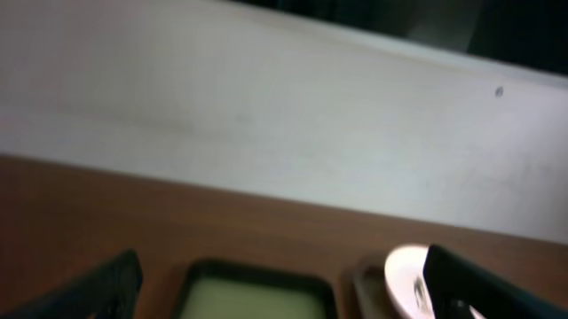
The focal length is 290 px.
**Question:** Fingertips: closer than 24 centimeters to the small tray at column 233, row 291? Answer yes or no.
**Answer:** no

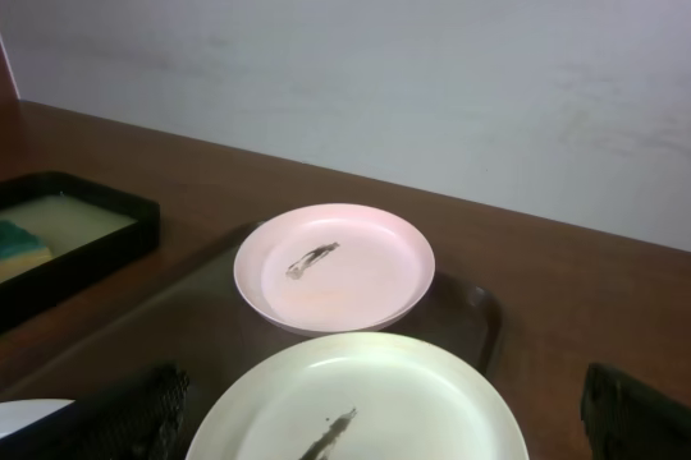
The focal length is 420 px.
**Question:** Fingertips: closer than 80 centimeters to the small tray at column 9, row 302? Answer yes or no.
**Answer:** yes

